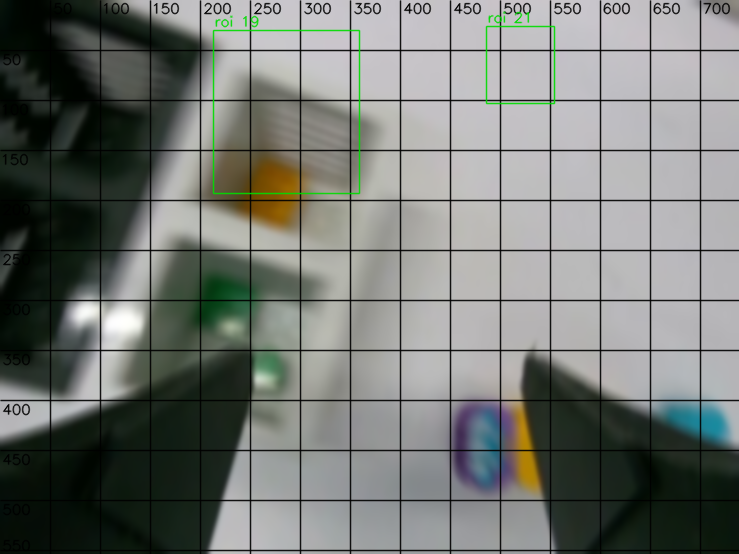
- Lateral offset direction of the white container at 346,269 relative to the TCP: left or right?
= left
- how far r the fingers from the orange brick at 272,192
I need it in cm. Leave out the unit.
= 22.3
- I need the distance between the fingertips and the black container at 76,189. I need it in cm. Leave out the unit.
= 17.8
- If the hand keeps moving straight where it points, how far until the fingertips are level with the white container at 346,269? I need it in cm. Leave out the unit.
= 8.9
